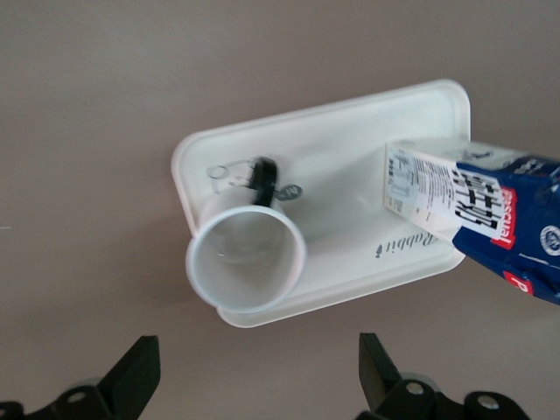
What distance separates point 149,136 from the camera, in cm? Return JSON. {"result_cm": 31.3}
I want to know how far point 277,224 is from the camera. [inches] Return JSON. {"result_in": 14.0}
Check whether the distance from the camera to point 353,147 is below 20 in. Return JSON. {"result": true}
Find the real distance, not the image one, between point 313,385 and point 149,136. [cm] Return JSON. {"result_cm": 36.4}
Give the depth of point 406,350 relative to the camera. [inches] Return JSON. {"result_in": 17.9}
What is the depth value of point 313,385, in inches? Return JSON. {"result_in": 17.4}
